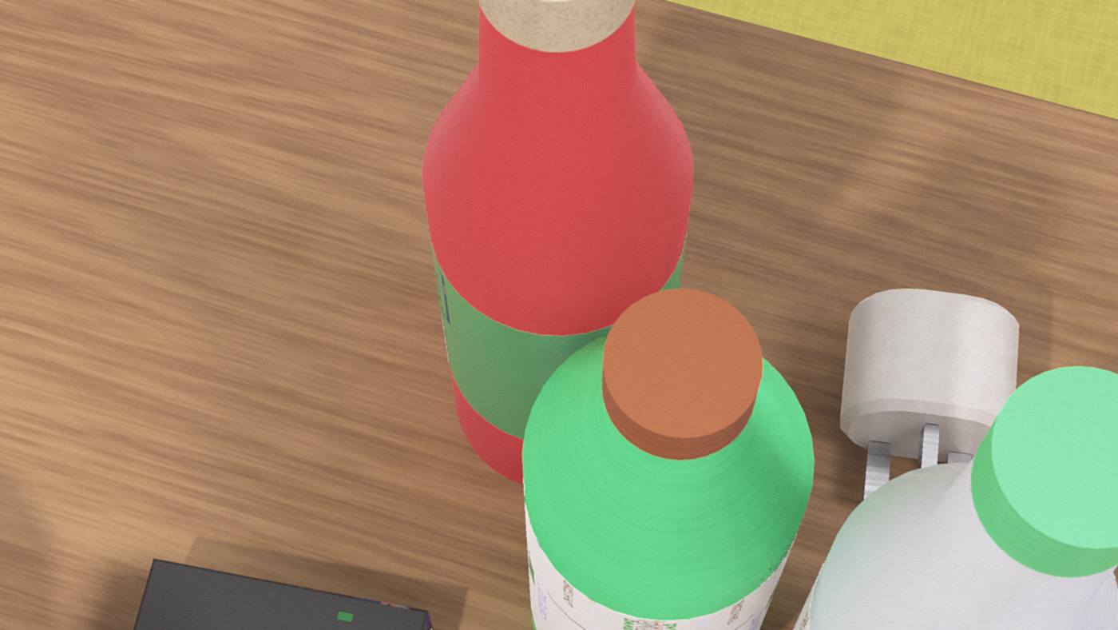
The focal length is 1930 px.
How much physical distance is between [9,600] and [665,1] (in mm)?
265

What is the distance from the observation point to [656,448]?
0.364 m

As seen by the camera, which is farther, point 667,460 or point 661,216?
point 661,216

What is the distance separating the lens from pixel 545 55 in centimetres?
35.3

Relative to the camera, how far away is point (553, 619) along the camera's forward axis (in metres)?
0.465

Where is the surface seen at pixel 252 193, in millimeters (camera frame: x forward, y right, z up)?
(578, -92, 36)

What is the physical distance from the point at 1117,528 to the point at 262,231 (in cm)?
33.1

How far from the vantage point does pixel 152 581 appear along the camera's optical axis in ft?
1.650

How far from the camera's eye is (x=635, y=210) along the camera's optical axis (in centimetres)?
40.4

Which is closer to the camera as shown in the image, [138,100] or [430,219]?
[430,219]

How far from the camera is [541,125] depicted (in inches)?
14.77

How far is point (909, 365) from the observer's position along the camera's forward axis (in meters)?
0.513

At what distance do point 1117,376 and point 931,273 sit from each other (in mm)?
262

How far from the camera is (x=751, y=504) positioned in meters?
0.390

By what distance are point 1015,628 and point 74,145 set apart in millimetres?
349

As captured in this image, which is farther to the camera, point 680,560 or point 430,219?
point 430,219

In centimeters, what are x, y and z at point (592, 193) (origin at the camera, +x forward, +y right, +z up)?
(39.4, 0.7, 2.5)

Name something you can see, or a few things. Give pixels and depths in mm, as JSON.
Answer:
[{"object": "plug", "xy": [925, 376], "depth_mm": 511}]
